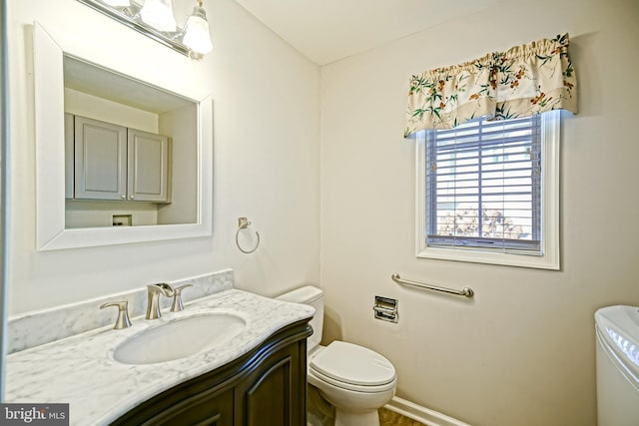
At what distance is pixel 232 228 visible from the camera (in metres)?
1.42

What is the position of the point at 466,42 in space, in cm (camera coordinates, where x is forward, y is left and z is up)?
(153, -84, 97)

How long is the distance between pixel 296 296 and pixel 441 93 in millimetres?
1494

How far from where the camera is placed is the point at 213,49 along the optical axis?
52.2 inches

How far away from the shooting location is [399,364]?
1.77m

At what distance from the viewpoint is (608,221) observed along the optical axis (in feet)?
4.01

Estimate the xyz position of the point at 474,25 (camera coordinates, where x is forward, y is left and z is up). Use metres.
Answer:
(1.51, -0.87, 1.05)

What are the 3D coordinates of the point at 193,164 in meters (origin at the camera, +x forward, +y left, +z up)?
(1.23, 0.57, 0.22)

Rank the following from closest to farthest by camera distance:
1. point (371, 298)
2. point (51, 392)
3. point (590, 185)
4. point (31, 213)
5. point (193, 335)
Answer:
point (51, 392) < point (31, 213) < point (193, 335) < point (590, 185) < point (371, 298)

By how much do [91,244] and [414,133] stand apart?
1.67 meters

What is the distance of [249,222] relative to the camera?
1507mm

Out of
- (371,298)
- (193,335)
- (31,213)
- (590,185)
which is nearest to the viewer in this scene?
(31,213)

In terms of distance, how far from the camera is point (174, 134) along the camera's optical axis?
3.85 feet

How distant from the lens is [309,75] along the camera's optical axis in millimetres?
1984

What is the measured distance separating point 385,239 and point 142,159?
143 centimetres

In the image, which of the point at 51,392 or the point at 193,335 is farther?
the point at 193,335

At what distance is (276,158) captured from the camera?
5.57ft

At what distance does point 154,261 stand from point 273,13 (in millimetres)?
1447

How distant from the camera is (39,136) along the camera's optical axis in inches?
32.0

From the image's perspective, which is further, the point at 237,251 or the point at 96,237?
the point at 237,251

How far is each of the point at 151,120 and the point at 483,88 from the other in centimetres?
161

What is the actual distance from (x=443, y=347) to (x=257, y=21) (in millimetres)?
2218

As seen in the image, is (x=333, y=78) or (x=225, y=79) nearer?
(x=225, y=79)
